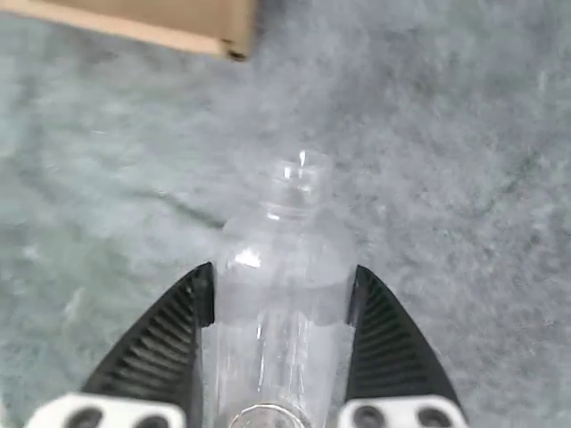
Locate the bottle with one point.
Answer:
(285, 267)

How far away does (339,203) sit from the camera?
202mm

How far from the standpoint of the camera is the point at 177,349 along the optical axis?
0.095m

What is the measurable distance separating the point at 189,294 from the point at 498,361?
18.9 cm

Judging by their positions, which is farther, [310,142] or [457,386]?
[457,386]

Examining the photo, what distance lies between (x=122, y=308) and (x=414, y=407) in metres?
0.187

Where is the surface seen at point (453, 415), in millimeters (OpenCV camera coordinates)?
(29, 37, 74)

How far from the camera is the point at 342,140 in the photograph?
19.4 cm

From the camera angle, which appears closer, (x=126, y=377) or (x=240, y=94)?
(x=126, y=377)

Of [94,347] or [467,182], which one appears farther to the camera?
[94,347]

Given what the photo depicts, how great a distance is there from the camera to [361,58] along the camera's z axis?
0.602ft

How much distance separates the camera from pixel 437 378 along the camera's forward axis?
0.086m

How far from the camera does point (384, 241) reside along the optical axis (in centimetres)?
20.7

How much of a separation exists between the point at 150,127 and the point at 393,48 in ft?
0.392

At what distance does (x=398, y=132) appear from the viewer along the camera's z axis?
19.2 centimetres

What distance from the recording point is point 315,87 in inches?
7.38

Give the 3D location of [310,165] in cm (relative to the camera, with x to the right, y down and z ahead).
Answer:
(0.8, -2.4, 19.6)

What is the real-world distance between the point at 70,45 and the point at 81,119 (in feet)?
0.109
